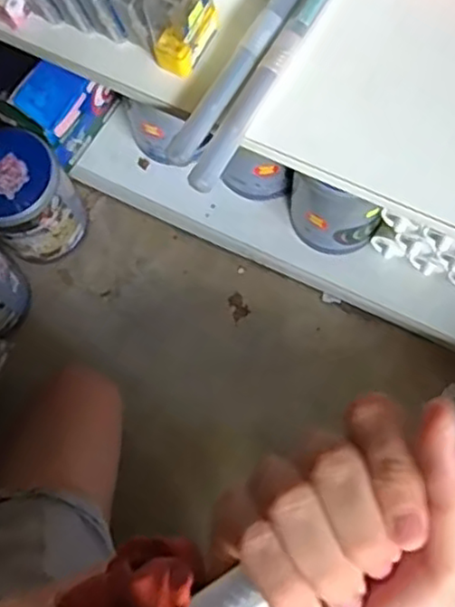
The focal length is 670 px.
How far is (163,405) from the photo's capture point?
86.2cm

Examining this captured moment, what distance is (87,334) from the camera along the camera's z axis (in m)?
0.876

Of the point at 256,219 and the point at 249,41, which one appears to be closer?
the point at 249,41

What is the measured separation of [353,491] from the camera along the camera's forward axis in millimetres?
215

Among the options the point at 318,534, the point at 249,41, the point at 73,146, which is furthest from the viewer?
the point at 73,146

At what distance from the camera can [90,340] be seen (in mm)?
874

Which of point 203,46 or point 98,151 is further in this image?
point 98,151

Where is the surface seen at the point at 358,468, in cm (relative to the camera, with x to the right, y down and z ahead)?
(4.3, 5.4, 21.8)

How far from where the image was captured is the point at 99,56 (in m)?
0.576

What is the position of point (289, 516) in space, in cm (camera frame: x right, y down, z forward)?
(2.0, 6.9, 21.8)

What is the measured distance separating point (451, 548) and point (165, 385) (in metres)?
0.667

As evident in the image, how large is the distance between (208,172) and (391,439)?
1.125 feet

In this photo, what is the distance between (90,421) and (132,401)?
190mm

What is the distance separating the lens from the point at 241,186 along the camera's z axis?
2.705 feet

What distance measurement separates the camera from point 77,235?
2.902 ft

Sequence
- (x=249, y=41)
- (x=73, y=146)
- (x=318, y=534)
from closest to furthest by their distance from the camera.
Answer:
(x=318, y=534)
(x=249, y=41)
(x=73, y=146)

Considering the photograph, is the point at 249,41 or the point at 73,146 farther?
the point at 73,146

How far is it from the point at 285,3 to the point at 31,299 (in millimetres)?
511

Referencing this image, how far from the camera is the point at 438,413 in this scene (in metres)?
0.207

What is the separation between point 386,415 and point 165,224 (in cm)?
71.0

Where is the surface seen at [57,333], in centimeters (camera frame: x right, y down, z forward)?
(-21.6, 3.7, 87.2)

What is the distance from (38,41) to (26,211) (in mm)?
224

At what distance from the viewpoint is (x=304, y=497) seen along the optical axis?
0.219m
